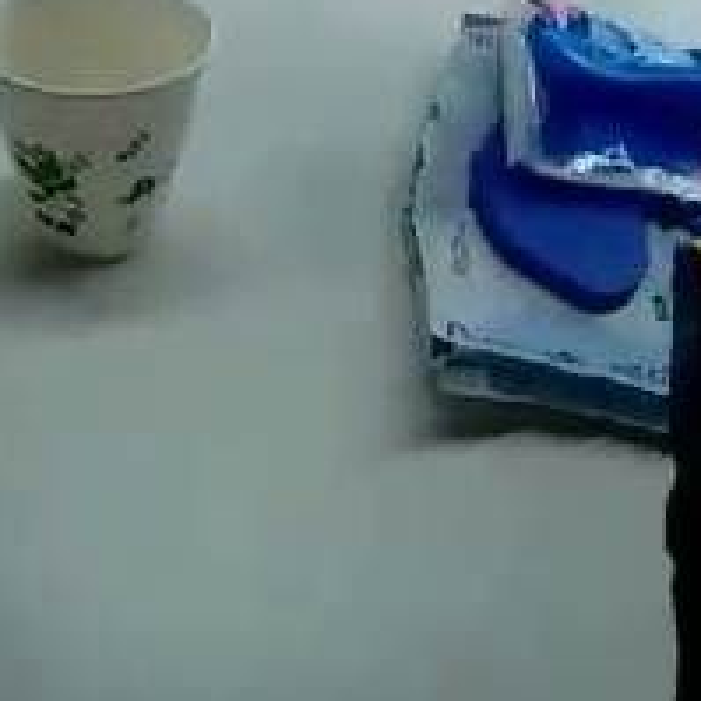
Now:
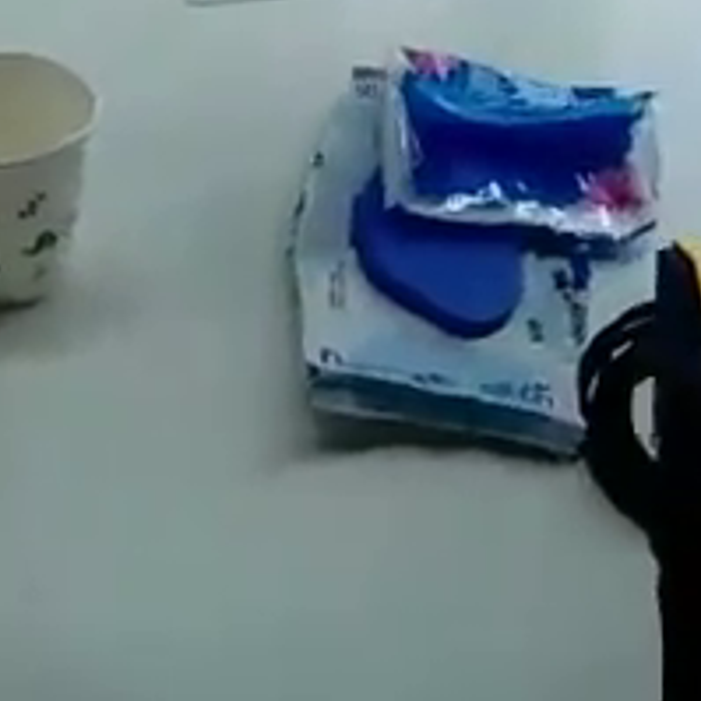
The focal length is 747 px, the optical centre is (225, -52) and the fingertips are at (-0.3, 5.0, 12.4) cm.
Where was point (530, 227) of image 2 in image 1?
[656, 194]
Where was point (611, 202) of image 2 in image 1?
out of view
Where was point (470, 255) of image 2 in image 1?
[595, 222]
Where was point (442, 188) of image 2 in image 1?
[568, 147]
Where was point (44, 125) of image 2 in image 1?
[151, 53]
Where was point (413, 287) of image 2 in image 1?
[537, 255]
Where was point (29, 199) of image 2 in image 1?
[131, 139]
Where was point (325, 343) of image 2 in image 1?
[451, 315]
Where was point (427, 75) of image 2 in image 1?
[551, 24]
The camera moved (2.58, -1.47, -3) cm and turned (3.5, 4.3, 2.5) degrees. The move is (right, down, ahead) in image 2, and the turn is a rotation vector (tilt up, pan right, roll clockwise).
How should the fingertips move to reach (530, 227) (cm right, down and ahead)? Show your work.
Same point in image 1: (656, 194)
Lens distortion: too large to triangulate
Depth ≈ 29.6 cm
Right of the camera ≈ 13.5 cm
Down from the camera ≈ 12.4 cm
Offset = (right, down, depth) - fingertips = (13.5, 12.4, 29.6) - (-0.3, 5.0, 12.4) = (13.8, 7.4, 17.2) cm
Between the fingers? no
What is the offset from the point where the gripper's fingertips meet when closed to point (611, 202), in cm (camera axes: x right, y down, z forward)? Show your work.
Same point in image 1: out of view, so can't triangulate
Depth ≈ 30.2 cm
Right of the camera ≈ 18.1 cm
Down from the camera ≈ 11.9 cm
Offset = (right, down, depth) - fingertips = (18.1, 11.9, 30.2) - (-0.3, 5.0, 12.4) = (18.4, 6.9, 17.8) cm
Between the fingers? no
